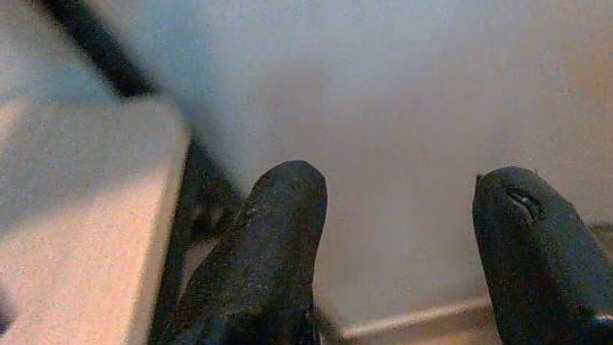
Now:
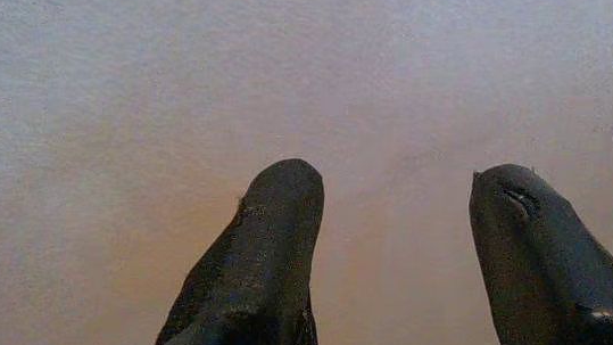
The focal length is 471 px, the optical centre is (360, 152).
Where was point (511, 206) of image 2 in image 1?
on the gripper
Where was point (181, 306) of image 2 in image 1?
on the gripper
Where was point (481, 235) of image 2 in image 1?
on the gripper
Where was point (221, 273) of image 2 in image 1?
on the gripper
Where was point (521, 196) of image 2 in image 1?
on the gripper
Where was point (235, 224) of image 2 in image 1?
on the gripper
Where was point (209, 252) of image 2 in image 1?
on the gripper
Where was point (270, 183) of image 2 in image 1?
on the gripper
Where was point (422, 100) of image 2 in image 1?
out of view
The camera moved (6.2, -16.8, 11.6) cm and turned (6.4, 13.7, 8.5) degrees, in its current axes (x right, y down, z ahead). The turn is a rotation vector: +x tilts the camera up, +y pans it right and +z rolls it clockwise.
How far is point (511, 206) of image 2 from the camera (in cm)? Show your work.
Same point in image 1: it moves with the camera, so can't triangulate
Depth ≈ 8.1 cm
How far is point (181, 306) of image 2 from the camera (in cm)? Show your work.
Same point in image 1: it moves with the camera, so can't triangulate
Depth ≈ 6.3 cm
